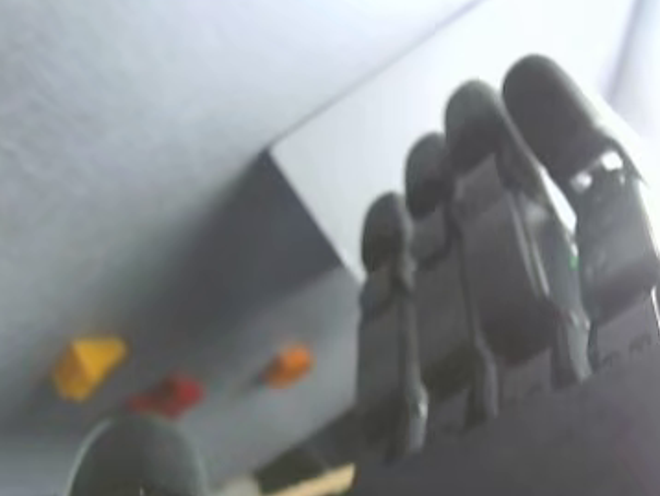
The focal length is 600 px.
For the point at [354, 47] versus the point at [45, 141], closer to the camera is the point at [45, 141].
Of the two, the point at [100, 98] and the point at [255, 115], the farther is the point at [255, 115].
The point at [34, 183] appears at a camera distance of 269 mm.
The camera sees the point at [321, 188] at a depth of 306 mm.
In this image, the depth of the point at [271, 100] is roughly 301 mm.
